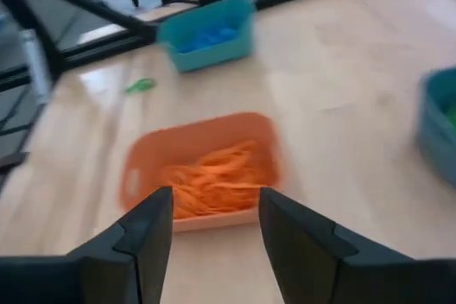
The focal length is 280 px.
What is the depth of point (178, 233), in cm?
28.7
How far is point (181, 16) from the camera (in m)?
0.488
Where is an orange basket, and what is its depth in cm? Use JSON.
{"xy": [174, 145], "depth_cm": 31.6}
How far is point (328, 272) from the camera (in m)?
0.063
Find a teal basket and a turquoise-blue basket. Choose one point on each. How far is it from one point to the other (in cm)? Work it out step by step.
Teal basket: at (187, 23), depth ≈ 49.3 cm
Turquoise-blue basket: at (443, 144), depth ≈ 22.0 cm
Gap in the image plane ≈ 30.1 cm
Depth gap = 49.3 - 22.0 = 27.3 cm
Distance = √(gap in the image plane² + depth gap²) = √(30.1² + 27.3²) = 40.6 cm
